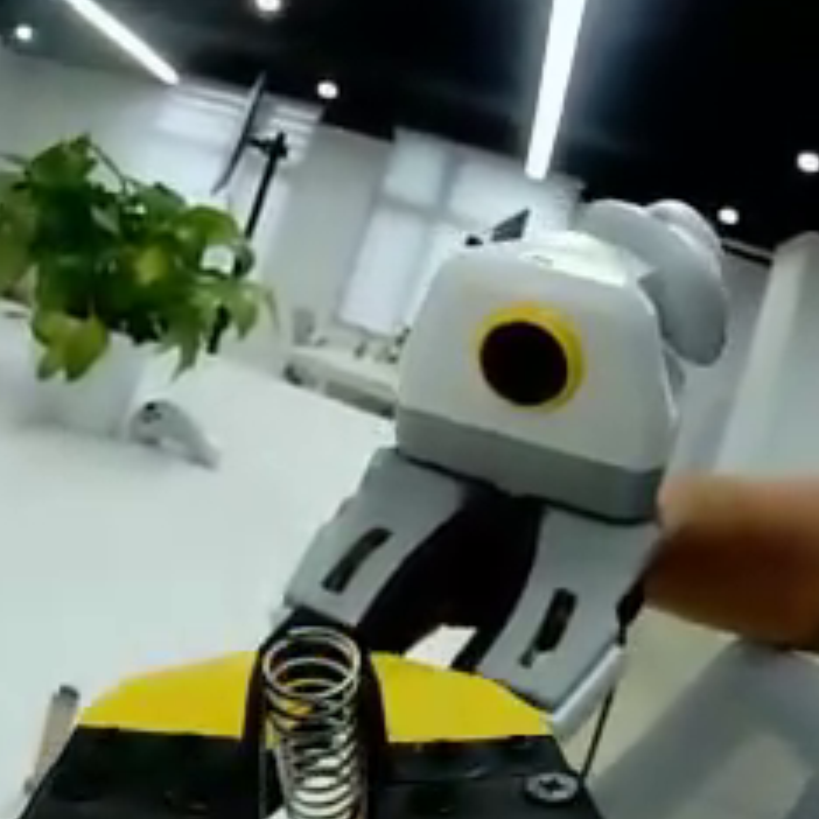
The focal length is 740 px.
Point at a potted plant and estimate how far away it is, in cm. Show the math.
Pixel: (127, 271)
Edge pixels: (33, 314), (219, 210)
Span in the image = sqrt((219 - 33)^2 + (314 - 210)^2) = 213 px
Physical span ≈ 24.8 cm
Depth = focal length * physical span / span in the image = 740 * 24.8 / 213 = 86.2 cm
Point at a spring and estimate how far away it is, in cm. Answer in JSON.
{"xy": [309, 670], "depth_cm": 10.7}
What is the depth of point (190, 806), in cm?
6.8
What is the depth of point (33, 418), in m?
0.824
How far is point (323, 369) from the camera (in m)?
4.180
